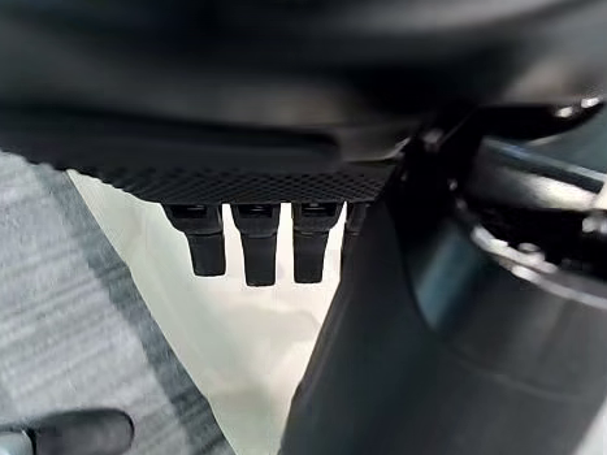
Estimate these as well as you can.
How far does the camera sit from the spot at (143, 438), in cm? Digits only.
51.6

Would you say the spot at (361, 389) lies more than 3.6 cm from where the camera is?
Yes.

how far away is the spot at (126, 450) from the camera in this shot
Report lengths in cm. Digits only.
50.4

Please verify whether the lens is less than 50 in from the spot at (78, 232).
Yes.

